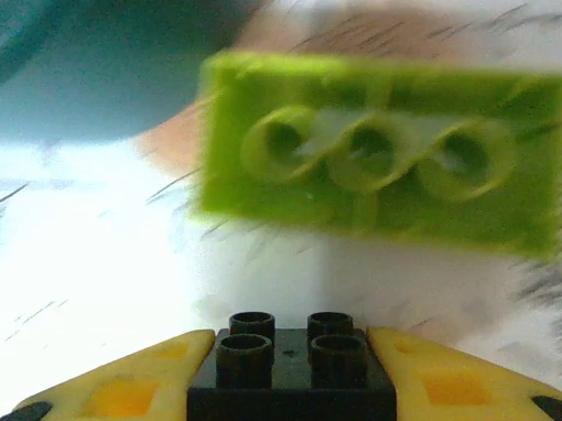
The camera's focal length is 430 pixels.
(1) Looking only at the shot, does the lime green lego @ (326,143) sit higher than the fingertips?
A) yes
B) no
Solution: A
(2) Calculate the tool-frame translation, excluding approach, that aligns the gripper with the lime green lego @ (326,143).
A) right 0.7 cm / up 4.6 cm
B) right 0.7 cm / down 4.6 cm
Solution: A
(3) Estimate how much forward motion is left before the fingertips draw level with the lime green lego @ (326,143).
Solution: 0.6 cm
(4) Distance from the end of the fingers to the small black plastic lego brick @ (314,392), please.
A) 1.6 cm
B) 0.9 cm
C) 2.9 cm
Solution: C
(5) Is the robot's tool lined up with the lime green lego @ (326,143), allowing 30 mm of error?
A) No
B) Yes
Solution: A
